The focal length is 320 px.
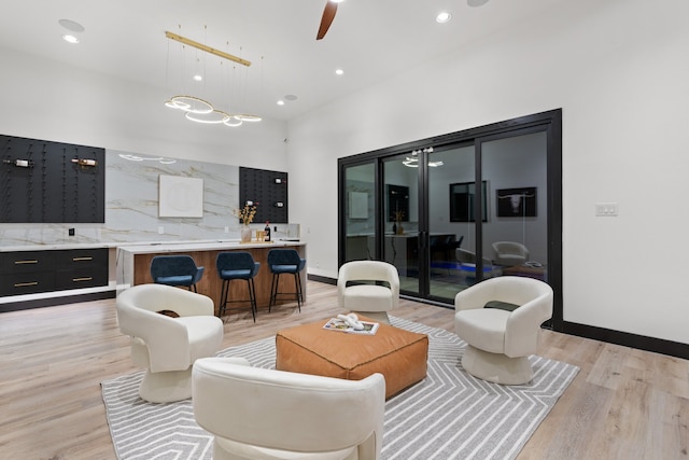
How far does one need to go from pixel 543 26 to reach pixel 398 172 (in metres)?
2.69

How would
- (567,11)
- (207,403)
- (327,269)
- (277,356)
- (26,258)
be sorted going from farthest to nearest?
(327,269) > (26,258) > (567,11) > (277,356) > (207,403)

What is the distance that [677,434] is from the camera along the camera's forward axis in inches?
76.4

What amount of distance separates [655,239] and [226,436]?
4067 mm

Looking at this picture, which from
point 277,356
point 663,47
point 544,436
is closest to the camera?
point 544,436

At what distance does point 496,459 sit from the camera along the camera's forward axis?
1.74m

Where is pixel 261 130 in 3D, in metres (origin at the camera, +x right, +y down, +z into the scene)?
(-1.93, -2.30, 7.52)

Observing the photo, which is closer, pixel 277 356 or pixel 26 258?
pixel 277 356

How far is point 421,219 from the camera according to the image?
521cm

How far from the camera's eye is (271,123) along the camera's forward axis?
771 cm

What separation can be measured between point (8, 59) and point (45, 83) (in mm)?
465

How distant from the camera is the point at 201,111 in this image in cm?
458

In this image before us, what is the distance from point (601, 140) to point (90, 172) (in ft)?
23.7

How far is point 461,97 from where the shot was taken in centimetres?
464

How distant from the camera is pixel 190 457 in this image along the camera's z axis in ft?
5.67

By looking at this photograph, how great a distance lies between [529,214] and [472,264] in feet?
3.39

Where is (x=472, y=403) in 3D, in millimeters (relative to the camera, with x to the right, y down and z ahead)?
(897, 1218, 2279)

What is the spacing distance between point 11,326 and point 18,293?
2.98 feet

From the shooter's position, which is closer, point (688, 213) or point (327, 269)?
point (688, 213)

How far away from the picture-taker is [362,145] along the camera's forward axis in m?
6.06

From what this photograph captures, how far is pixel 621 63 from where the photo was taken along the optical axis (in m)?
3.33

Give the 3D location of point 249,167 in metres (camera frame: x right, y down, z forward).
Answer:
(-2.15, -1.41, 7.31)

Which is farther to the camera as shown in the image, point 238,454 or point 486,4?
point 486,4
